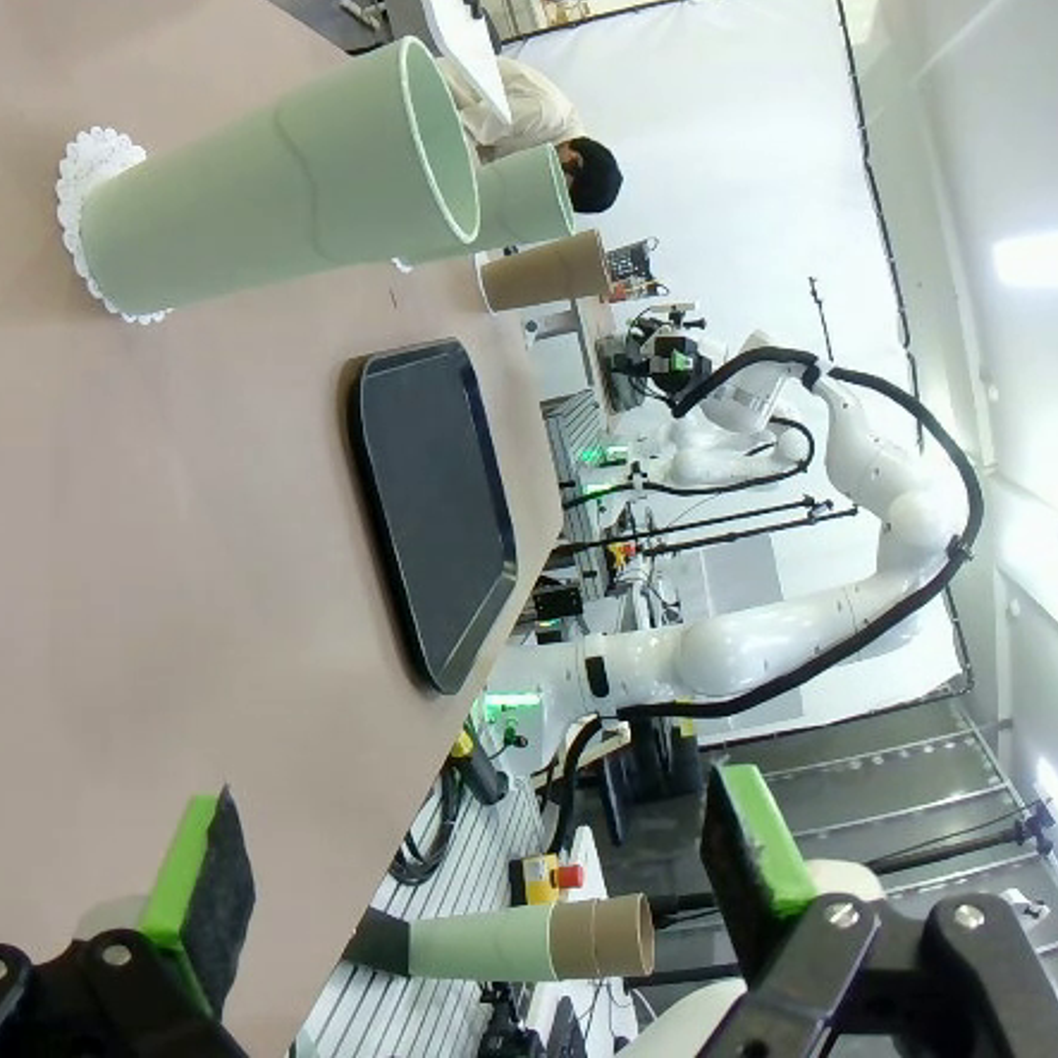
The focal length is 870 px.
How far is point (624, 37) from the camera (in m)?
3.257
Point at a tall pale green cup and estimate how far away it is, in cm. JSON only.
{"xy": [349, 173], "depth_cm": 28.8}
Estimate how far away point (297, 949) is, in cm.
38.2
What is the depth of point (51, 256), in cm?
31.2
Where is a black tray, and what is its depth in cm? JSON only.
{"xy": [419, 431], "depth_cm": 75.2}
